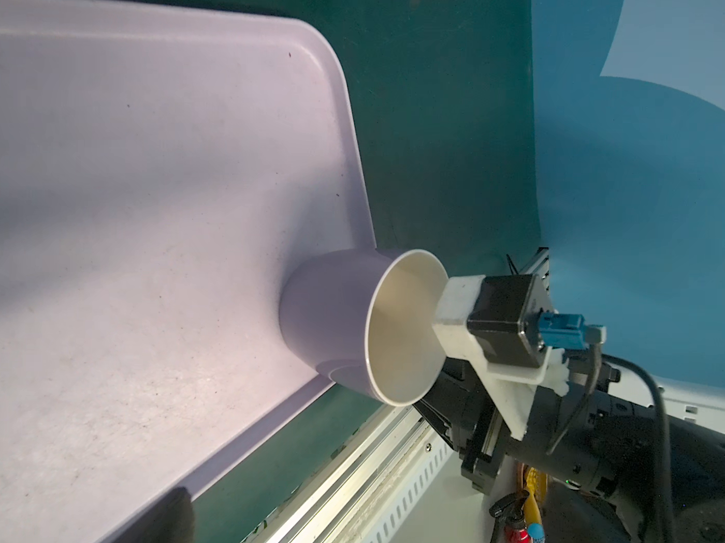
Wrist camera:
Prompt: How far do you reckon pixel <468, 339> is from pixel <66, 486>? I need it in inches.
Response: ~7.8 in

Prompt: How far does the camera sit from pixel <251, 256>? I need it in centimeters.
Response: ~21.6 cm

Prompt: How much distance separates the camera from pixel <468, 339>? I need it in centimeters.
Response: ~17.0 cm

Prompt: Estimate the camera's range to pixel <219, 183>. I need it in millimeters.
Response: ~200 mm

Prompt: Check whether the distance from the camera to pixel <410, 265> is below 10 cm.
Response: no

